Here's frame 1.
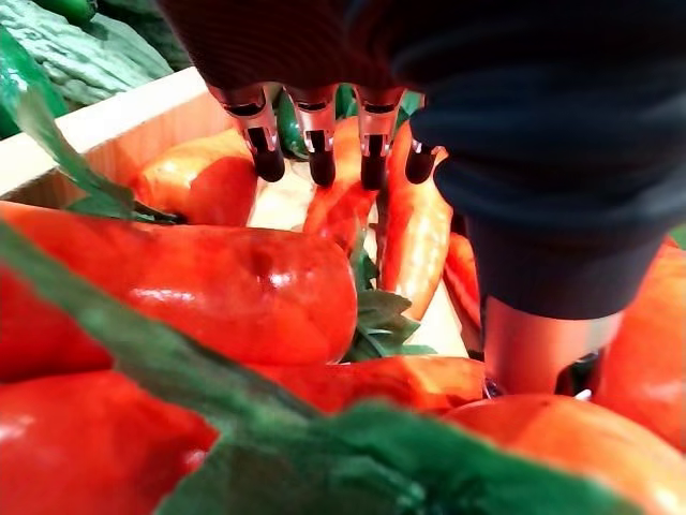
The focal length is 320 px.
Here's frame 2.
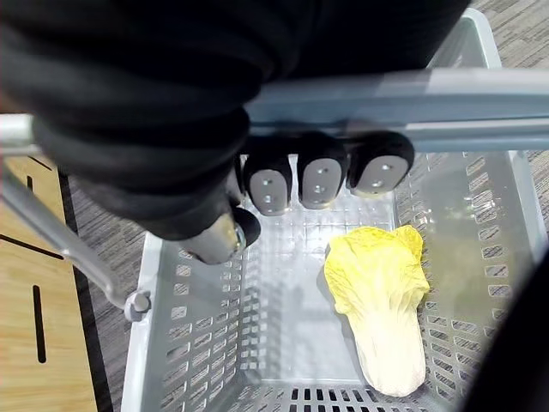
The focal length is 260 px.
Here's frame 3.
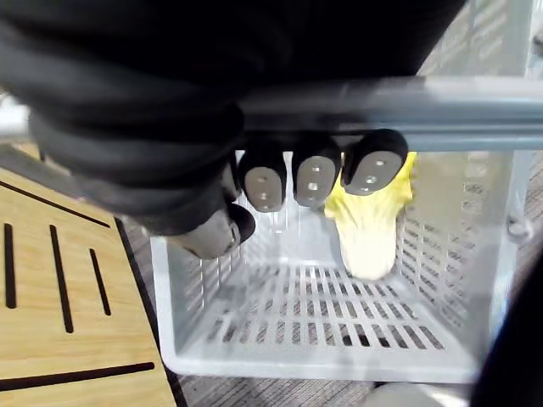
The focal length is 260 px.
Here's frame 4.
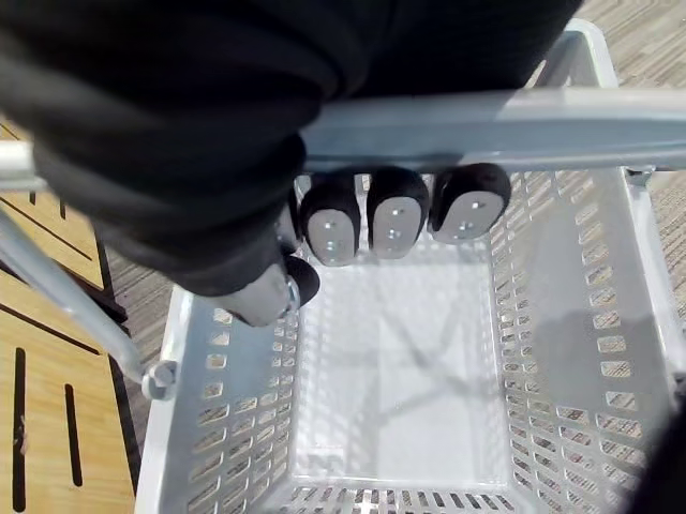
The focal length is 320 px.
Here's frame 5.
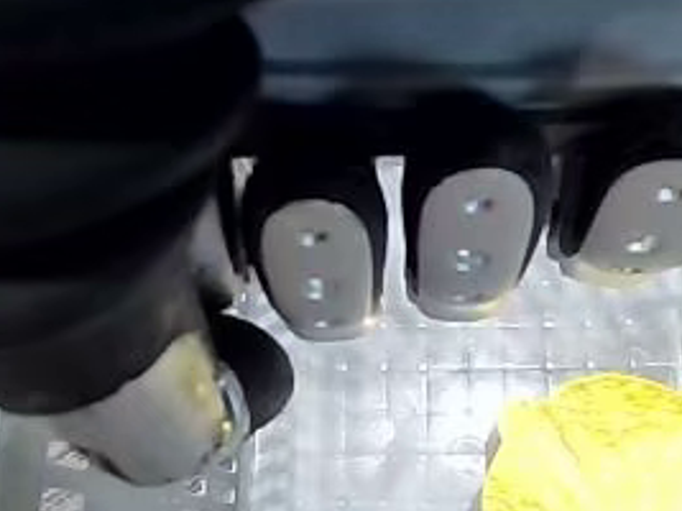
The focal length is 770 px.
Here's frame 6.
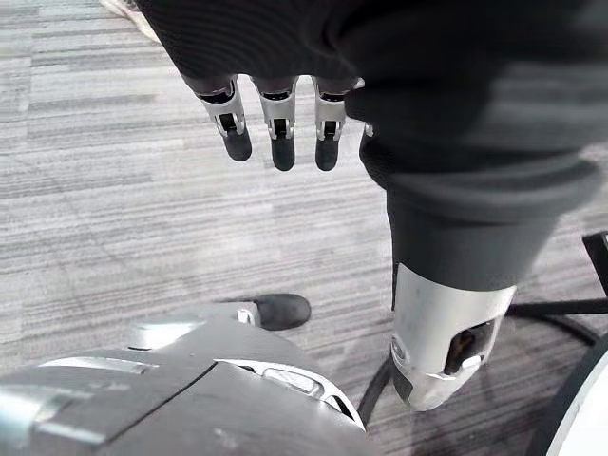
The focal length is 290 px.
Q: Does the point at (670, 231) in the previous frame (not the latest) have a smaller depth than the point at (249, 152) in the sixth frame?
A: Yes.
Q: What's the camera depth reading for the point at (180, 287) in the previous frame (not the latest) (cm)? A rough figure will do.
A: ~7 cm.
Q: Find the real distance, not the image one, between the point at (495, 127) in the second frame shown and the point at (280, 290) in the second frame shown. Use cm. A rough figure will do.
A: ~27 cm.
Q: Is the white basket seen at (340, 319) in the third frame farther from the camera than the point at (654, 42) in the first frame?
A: Yes.
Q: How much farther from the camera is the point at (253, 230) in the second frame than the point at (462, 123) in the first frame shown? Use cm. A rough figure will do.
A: 6 cm.
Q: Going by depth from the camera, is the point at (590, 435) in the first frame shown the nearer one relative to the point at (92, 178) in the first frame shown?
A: Yes.
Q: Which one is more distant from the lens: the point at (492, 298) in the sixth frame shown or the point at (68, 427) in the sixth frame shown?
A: The point at (68, 427) in the sixth frame shown.
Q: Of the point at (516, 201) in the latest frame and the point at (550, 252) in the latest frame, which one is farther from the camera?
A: The point at (550, 252) in the latest frame.
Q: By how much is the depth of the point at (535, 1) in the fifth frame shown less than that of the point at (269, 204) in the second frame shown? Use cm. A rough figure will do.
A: 3 cm.
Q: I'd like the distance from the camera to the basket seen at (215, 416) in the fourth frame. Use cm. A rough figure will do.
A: ~18 cm.
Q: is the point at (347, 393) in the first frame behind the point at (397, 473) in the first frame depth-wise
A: Yes.
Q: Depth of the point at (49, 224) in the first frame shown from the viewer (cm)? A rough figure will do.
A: ~7 cm.
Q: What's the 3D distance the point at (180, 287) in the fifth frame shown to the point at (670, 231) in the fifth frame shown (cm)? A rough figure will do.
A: ~6 cm.
